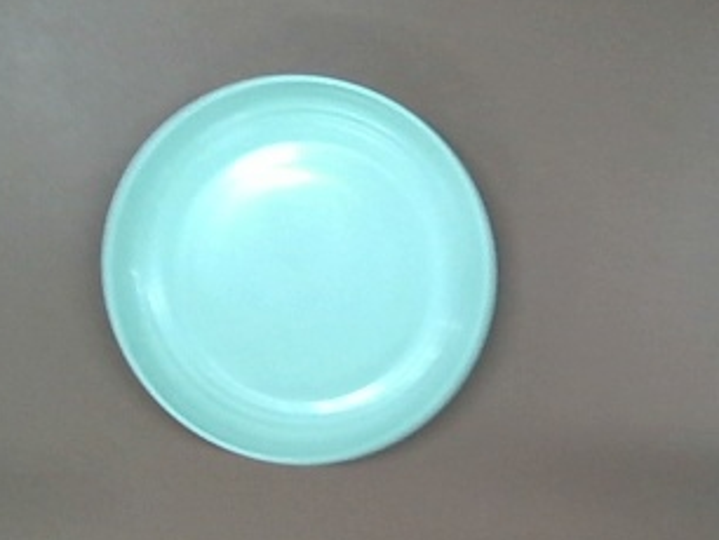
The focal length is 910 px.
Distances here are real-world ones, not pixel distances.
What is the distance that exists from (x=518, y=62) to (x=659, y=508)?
0.843 feet

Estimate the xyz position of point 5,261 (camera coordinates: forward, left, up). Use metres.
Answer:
(0.506, 0.189, 0.003)

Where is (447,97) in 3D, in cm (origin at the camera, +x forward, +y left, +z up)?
(49.0, -4.7, 9.0)

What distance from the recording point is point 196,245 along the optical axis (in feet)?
1.621

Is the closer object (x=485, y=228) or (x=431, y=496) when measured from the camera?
(x=485, y=228)

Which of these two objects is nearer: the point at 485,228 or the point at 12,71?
the point at 485,228

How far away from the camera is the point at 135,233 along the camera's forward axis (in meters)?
0.482

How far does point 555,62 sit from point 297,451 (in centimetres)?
24.7

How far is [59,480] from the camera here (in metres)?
0.509

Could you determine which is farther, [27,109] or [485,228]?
[27,109]

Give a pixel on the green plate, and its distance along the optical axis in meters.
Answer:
(297, 268), 0.492 meters

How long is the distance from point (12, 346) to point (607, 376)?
0.326 m

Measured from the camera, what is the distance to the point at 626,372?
1.606ft

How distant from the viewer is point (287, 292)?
0.493 m

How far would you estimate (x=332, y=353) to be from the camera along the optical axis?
49.2cm

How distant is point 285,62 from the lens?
1.621 ft

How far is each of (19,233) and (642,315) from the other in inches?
13.35

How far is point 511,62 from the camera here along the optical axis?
48.8 centimetres
